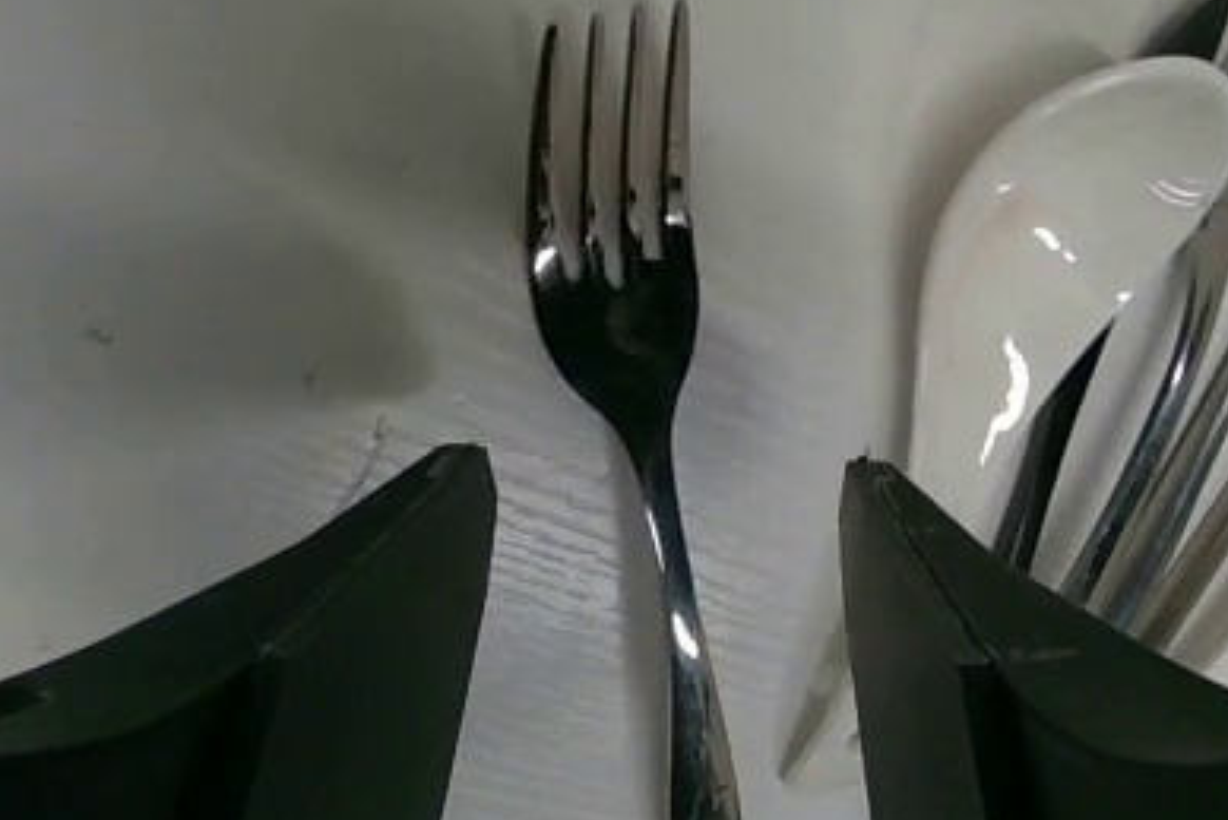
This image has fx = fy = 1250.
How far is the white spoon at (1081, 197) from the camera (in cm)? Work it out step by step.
Real span ≈ 6.9 cm
Endpoints: (909, 455), (1176, 58)
Span in pixels = √((1176 − 909)² + (455 − 58)²) = 478 px
Depth = focal length × real span ÷ span in pixels = 1250 × 6.9 ÷ 478 = 18.0 cm
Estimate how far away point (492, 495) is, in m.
0.158
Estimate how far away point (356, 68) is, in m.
0.139
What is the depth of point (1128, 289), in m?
0.188
